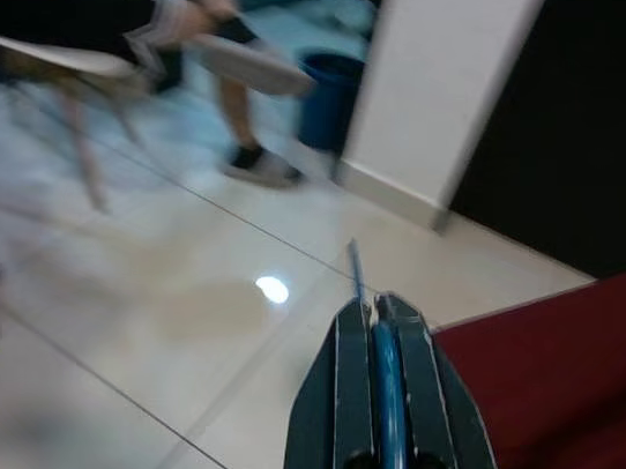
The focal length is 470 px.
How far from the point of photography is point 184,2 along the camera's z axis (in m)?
1.090

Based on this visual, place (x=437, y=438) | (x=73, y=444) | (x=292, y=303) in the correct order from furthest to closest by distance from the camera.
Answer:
(x=292, y=303)
(x=73, y=444)
(x=437, y=438)

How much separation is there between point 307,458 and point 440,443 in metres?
0.020

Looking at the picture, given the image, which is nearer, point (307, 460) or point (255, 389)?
point (307, 460)

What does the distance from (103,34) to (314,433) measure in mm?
1161

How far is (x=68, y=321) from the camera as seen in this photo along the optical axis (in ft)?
3.216

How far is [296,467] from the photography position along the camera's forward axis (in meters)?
0.069

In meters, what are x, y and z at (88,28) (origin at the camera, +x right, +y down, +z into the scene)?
(-0.472, -0.434, 1.019)

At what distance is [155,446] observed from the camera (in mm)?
840

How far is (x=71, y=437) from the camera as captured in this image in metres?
0.841

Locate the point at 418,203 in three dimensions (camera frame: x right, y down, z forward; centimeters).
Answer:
(30.8, -8.9, 136.4)

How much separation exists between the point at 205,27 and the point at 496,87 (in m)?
0.699

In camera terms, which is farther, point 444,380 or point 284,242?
point 284,242

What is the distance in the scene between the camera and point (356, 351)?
8.6 centimetres

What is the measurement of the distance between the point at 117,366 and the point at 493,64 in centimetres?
103.2

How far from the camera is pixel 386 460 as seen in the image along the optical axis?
0.067m

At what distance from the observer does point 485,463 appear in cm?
6.6

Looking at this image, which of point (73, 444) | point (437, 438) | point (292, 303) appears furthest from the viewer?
point (292, 303)

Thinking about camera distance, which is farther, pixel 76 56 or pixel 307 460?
pixel 76 56

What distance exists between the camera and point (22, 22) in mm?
989

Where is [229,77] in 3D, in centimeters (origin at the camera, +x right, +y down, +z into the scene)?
(-19.4, -36.4, 111.2)
